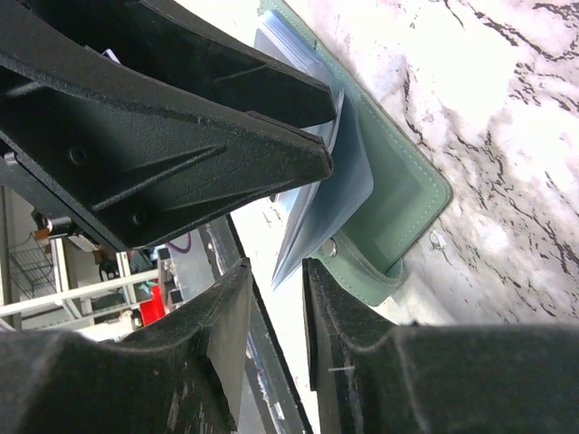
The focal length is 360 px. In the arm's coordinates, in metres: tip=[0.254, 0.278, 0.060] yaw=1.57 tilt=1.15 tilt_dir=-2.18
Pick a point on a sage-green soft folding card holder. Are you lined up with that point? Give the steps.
Sage-green soft folding card holder: pixel (411, 193)
Going straight down, the gripper lands at: (337, 251)
Offset right in the picture ≈ 0.025 m
Offset up in the picture ≈ 0.030 m
Picture right, in the arm's axes = (cos(yaw), sin(yaw)) = (cos(1.57), sin(1.57)) = (0.001, 1.000)
Picture up, in the arm's axes = (-sin(yaw), cos(yaw)) = (-1.000, 0.001)
Move = offset right · picture right + offset up · picture up = 0.025 · (0.001, 1.000) + 0.030 · (-1.000, 0.001) = (-0.030, 0.025) m
Goal = tip + move = (0.254, 0.278) + (-0.030, 0.025) = (0.224, 0.303) m
Length of the move = √((-0.030)² + 0.025²) = 0.039 m
Lined up (within 0.02 m)? 0.039 ≥ 0.02, so no
